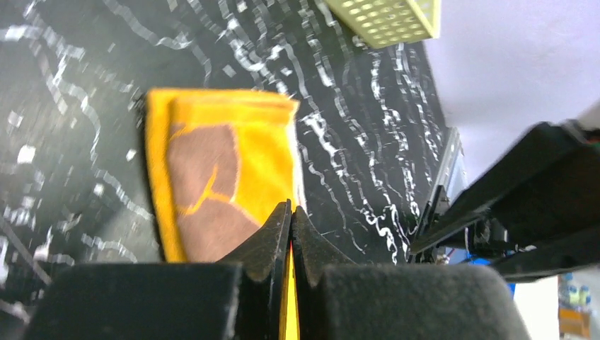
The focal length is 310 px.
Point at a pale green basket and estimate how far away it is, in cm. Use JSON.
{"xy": [388, 21], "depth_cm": 35.7}
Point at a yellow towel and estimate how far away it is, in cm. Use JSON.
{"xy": [226, 127], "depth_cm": 21.3}
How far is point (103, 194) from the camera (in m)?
0.173
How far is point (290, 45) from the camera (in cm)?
29.9
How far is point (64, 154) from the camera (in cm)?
15.9
